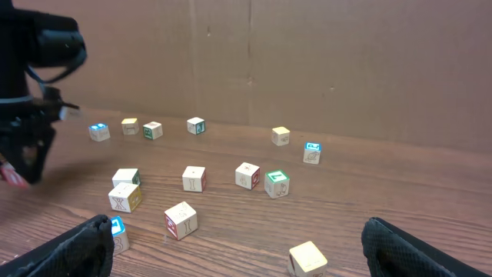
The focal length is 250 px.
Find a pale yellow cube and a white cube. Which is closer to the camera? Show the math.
Pale yellow cube: at (306, 262), depth ~ 25.2 cm
White cube: at (181, 221), depth ~ 30.7 cm
Depths: 25.2 < 30.7
Answer: pale yellow cube
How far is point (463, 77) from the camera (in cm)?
47.9
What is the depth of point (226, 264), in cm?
28.5
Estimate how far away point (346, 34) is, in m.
0.502
